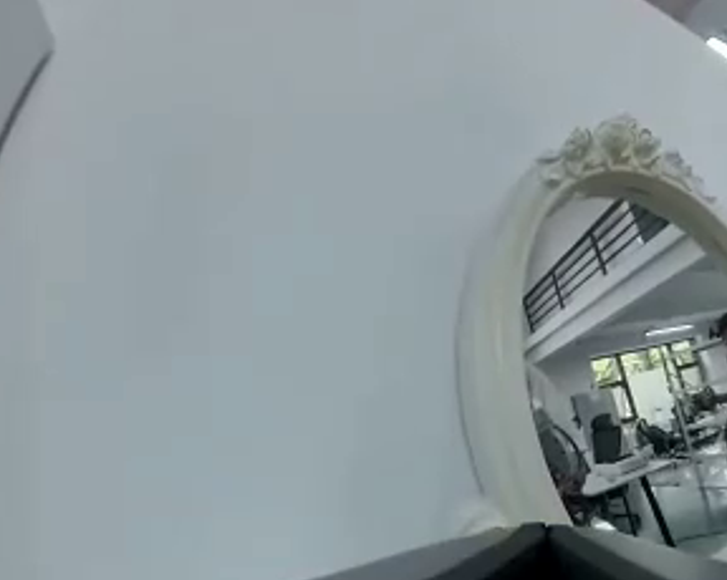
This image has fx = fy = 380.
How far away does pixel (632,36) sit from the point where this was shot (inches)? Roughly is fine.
26 in

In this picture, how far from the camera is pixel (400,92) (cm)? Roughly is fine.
48 cm

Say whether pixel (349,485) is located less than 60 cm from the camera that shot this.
yes

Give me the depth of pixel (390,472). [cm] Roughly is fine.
30 cm

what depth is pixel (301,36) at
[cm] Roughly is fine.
53 cm

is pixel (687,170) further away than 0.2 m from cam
yes

